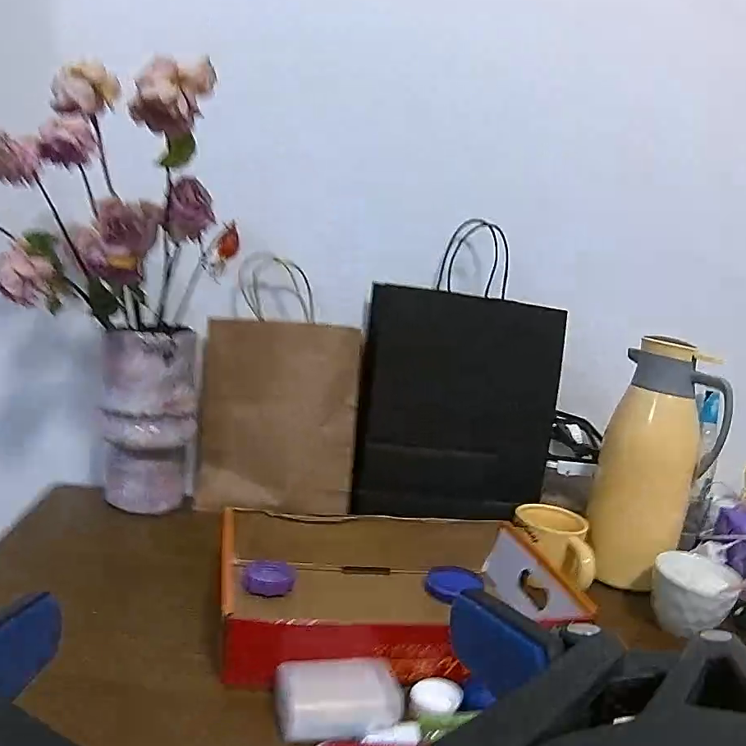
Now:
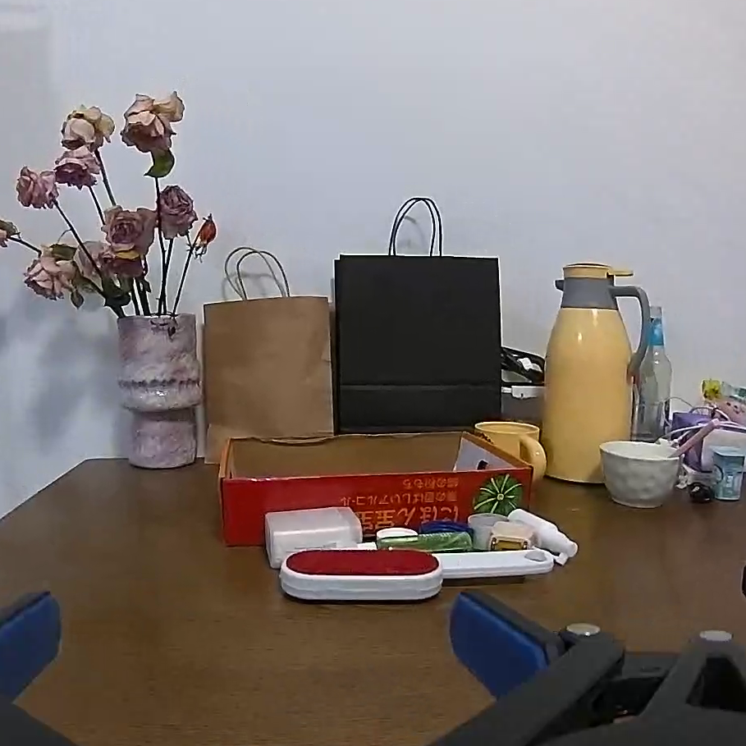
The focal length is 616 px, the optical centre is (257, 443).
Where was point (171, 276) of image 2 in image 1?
[174, 286]
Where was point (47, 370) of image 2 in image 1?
[14, 374]
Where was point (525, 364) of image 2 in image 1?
[574, 434]
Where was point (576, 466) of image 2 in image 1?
[621, 570]
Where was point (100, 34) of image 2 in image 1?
out of view
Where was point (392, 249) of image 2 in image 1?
[443, 280]
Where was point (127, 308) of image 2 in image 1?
[116, 318]
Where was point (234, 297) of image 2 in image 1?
[247, 314]
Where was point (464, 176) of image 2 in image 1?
[533, 200]
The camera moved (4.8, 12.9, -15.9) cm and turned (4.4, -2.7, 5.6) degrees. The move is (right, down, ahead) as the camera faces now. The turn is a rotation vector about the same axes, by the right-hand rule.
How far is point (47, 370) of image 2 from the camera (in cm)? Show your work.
Match in image 1: (14, 374)
Lens distortion: too large to triangulate
Depth: about 105.2 cm
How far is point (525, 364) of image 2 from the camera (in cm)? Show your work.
Match in image 1: (574, 434)
Lens distortion: too large to triangulate
Depth: about 90.5 cm
